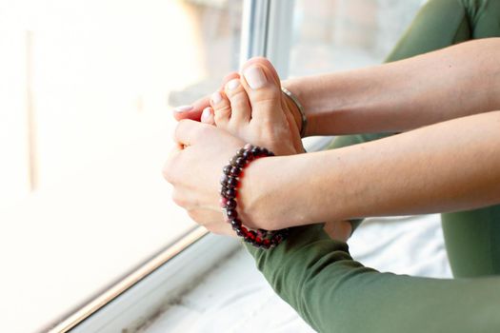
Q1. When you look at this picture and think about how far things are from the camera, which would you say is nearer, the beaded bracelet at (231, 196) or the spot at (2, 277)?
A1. Looks like the beaded bracelet at (231, 196).

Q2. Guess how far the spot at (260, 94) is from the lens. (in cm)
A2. Its depth is about 74.6 centimetres.

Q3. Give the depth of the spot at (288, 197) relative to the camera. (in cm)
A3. Estimated at 65.2 centimetres.

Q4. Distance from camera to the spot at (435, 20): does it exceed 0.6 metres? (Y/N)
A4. Y.

